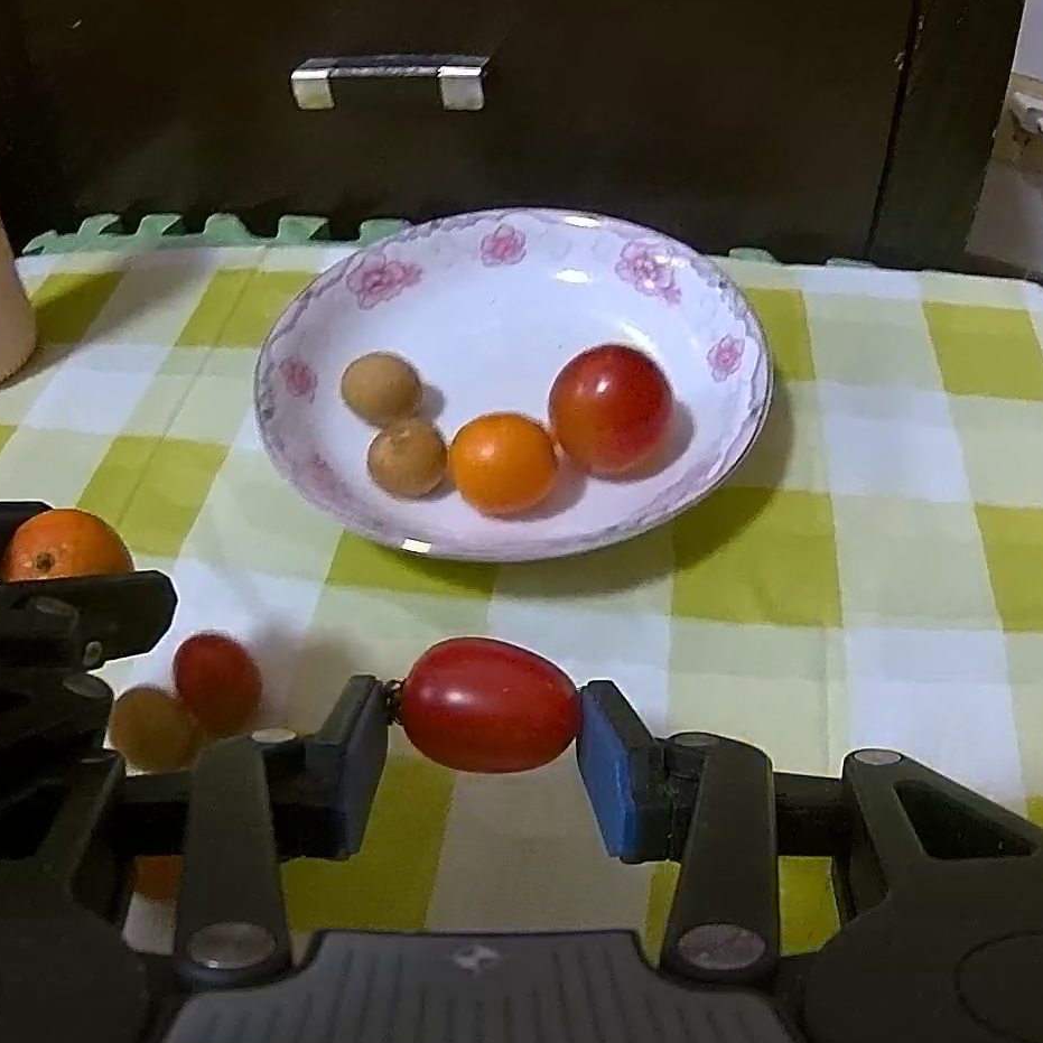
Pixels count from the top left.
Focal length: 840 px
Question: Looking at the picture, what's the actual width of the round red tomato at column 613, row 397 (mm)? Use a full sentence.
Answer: To grasp the round red tomato at column 613, row 397, the gripper must open about 40 mm.

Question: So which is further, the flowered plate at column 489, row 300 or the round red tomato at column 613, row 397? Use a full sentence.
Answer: Comparing the flowered plate at column 489, row 300 with the round red tomato at column 613, row 397, the object at greater depth is the flowered plate.

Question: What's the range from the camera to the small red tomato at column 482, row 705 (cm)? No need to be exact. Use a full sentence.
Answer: The small red tomato at column 482, row 705 appears at a camera distance of 13 cm.

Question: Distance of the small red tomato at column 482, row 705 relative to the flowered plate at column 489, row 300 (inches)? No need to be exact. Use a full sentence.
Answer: The estimated distance from the small red tomato at column 482, row 705 to the flowered plate at column 489, row 300 is 9 in.

